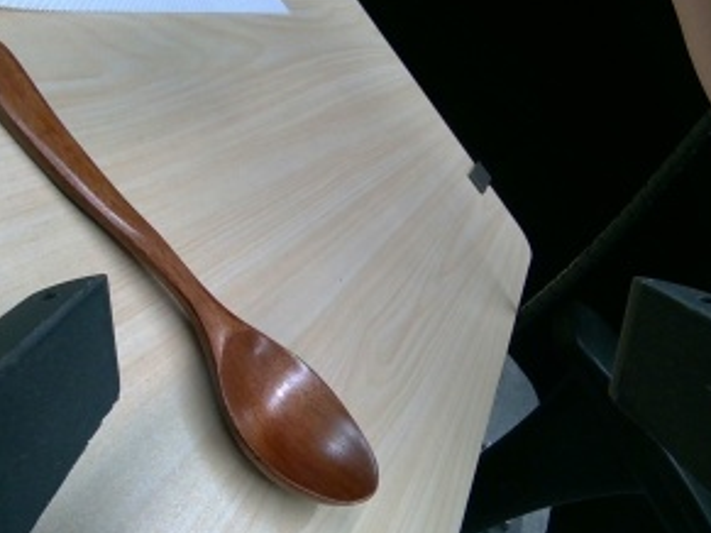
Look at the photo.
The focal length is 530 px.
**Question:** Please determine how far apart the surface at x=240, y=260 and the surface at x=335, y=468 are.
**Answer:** Best guess: 82 millimeters.

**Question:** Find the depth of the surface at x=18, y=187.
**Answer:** Roughly 144 millimeters from the viewpoint.

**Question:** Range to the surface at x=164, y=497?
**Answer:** About 135 millimeters from the camera.

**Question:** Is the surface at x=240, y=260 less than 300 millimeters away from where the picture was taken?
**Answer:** Yep

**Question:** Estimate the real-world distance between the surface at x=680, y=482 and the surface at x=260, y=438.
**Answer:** 375 millimeters

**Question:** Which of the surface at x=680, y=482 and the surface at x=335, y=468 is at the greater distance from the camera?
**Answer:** Farther: the surface at x=680, y=482

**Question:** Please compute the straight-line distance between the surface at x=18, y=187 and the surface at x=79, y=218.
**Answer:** Best guess: 18 millimeters.

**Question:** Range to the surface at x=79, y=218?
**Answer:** Roughly 155 millimeters.

